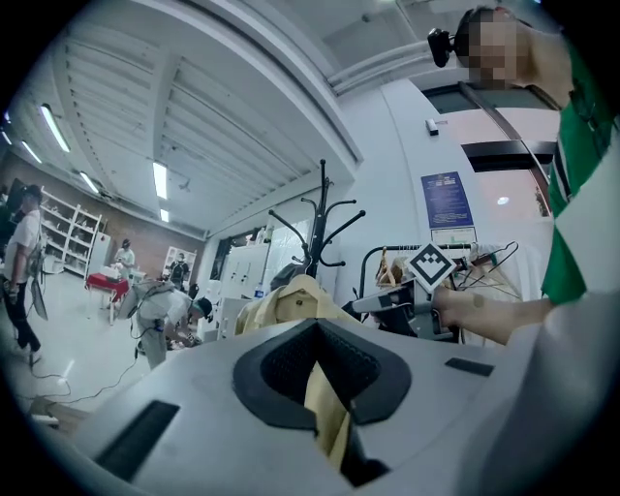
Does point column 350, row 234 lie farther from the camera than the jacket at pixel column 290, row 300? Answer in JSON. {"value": true}
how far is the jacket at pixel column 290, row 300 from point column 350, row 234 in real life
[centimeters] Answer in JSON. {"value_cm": 91.4}
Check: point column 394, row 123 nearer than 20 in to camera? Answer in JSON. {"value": false}
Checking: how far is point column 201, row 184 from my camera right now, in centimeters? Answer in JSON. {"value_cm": 217.9}
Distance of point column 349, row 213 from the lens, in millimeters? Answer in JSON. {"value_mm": 1314}
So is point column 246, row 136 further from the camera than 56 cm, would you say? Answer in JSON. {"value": true}
